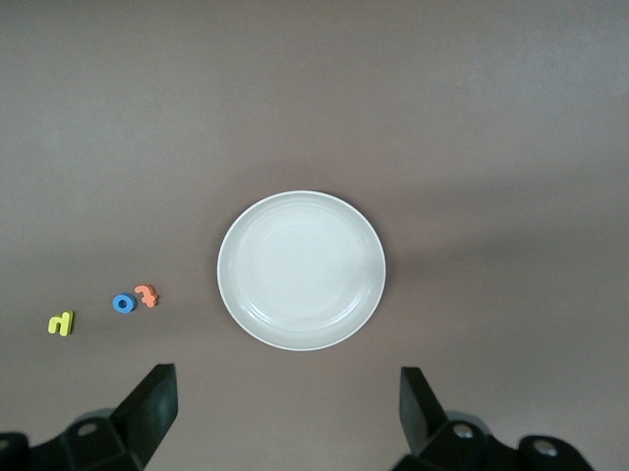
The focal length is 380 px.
Please report the distance between the lens and the beige plate located at column 301, row 270. In mm, please. Answer in JSON. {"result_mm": 469}
